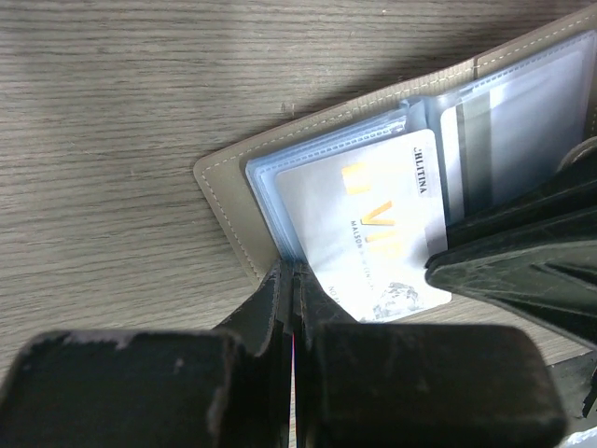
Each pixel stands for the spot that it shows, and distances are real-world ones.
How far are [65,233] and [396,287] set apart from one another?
0.12m

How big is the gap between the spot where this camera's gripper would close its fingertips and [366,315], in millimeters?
42

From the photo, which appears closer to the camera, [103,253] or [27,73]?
[27,73]

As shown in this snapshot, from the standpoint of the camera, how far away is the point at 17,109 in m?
0.10

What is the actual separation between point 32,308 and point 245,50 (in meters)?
0.12

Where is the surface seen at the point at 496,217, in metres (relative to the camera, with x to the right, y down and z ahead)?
(0.071, -0.003, 0.131)

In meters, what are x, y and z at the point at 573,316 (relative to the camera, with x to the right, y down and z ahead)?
(0.101, 0.033, 0.133)

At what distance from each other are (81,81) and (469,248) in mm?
135

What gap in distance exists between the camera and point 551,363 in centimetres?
27.4

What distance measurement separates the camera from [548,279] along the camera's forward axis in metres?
0.12

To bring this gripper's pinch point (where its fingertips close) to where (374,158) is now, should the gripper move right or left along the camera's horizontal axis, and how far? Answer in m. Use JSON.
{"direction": "right", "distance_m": 0.028}

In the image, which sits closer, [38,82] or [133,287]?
[38,82]

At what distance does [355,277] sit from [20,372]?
127 mm

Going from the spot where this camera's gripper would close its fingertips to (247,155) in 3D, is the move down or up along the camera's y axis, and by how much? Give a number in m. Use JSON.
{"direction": "up", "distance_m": 0.043}

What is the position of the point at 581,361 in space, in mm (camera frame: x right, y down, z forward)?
(223, 107, 286)

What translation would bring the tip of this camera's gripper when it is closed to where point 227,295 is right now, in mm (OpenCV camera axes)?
(-27, 11, 3)

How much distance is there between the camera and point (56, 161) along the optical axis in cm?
11.1

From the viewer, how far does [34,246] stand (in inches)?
4.71

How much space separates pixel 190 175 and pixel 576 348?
1.013 ft

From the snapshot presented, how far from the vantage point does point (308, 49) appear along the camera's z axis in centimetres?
12.2

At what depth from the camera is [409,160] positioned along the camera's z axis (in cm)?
12.1

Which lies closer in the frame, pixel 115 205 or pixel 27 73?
pixel 27 73

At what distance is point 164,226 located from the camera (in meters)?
0.13

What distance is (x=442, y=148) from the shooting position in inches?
5.05
